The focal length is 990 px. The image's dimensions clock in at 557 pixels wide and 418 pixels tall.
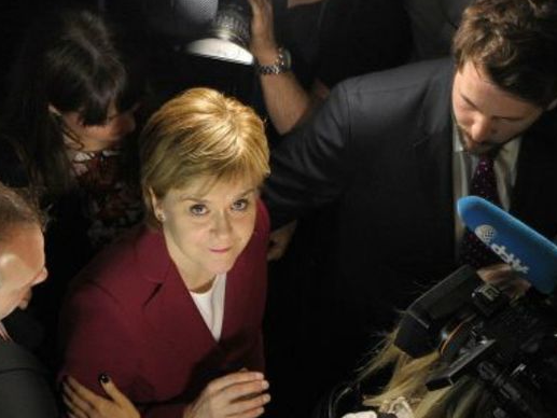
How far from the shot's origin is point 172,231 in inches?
87.2

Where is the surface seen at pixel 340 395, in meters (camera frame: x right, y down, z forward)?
(0.15, 0.45, 2.37)

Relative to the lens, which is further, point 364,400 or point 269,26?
point 269,26

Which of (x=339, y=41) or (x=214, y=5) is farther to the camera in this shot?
(x=339, y=41)

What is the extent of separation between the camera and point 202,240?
2.20 metres

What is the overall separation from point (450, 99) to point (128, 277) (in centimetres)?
90

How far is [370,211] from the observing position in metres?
2.55

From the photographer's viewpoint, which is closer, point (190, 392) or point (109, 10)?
point (190, 392)

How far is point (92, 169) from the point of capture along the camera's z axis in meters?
2.51

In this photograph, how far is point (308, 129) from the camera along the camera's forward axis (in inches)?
99.2

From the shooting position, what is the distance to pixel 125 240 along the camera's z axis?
2259mm

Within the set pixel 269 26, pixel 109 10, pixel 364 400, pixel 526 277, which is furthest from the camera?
pixel 109 10

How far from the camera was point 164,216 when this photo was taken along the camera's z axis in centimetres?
222

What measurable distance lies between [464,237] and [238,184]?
623mm

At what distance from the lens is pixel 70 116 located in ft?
7.98

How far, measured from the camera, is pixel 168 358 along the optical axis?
227 centimetres

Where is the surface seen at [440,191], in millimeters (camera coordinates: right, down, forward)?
(404, -44, 2465)

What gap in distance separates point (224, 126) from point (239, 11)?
1.37 ft

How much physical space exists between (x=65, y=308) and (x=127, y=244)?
200mm

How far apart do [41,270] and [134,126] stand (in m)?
0.61

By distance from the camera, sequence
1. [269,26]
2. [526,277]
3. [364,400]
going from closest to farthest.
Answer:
[526,277]
[364,400]
[269,26]

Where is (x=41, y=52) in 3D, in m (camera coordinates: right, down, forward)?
(-0.57, -0.38, 2.42)

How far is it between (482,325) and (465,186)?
662mm
